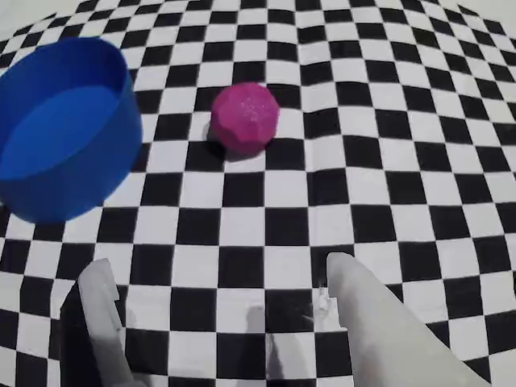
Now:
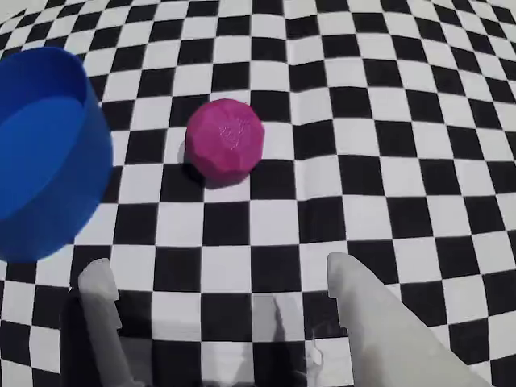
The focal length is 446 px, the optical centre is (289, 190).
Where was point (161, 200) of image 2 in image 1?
[186, 170]
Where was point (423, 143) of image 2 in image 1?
[418, 128]
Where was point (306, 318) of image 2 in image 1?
[314, 269]
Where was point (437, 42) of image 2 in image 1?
[431, 48]
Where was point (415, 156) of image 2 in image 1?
[410, 138]
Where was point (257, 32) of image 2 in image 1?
[272, 38]
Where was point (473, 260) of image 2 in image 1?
[464, 225]
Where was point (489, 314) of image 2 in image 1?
[481, 272]
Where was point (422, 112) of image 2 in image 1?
[417, 104]
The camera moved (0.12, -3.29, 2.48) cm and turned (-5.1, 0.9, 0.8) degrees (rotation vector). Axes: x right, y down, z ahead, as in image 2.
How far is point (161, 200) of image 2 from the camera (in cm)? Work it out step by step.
In image 1: (186, 170)
Lens distortion: too large to triangulate
Depth ≈ 18.8 cm
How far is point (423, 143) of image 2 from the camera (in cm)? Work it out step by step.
In image 1: (418, 128)
Lens distortion: too large to triangulate
Depth ≈ 20.7 cm
